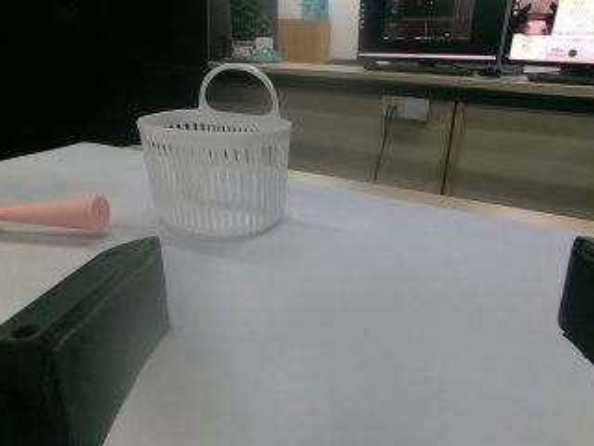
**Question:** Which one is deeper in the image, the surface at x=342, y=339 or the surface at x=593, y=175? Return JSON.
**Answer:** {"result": "surface at x=593, y=175"}

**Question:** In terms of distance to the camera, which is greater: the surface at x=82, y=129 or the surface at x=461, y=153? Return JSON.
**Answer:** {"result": "surface at x=461, y=153"}

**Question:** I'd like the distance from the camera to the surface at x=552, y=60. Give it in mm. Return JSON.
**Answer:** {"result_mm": 1443}

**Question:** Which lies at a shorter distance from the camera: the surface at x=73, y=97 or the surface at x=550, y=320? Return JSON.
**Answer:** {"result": "surface at x=550, y=320"}

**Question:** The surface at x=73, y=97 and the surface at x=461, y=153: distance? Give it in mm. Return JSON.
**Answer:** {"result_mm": 1243}

